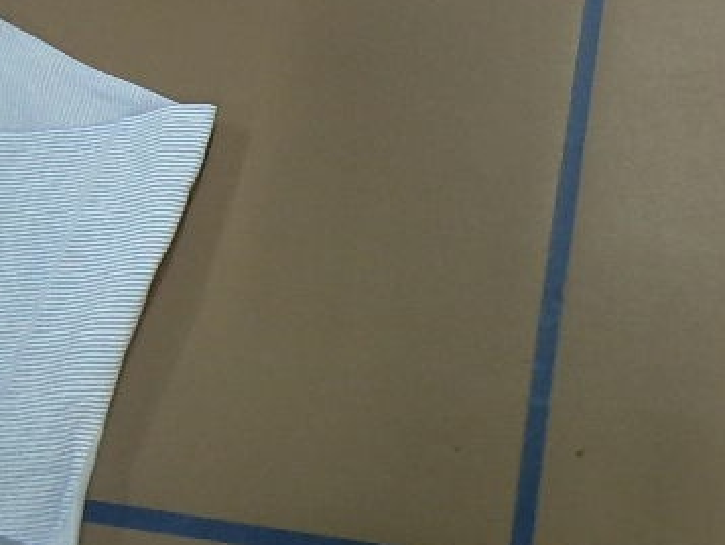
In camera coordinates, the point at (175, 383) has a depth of 45.1 cm.
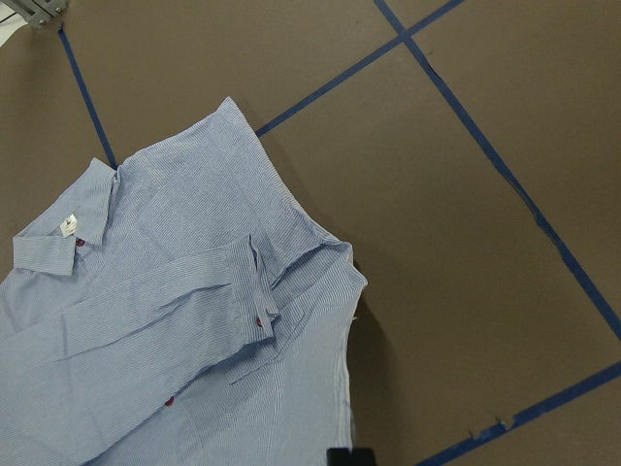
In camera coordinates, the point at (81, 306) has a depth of 55.6 cm.
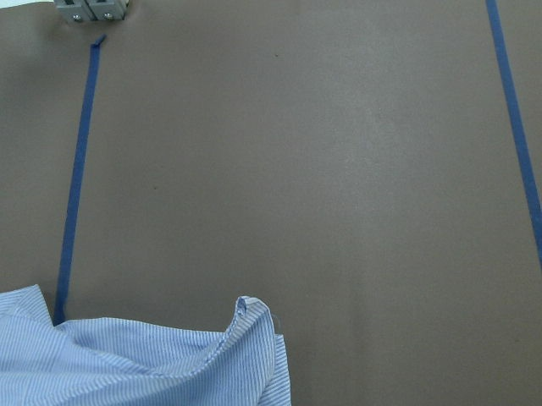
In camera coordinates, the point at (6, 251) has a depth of 34.2 cm.
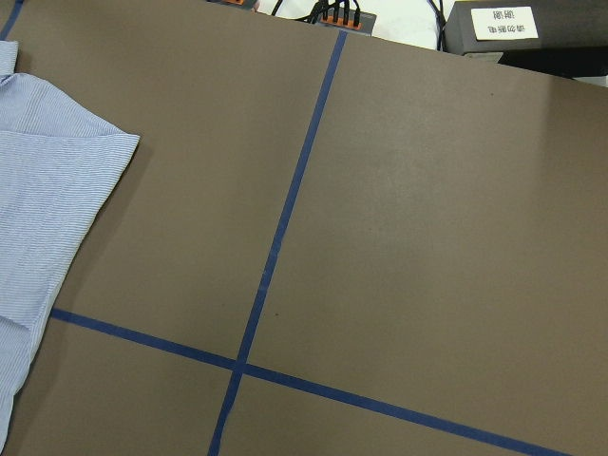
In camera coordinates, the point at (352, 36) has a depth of 52.4 cm.
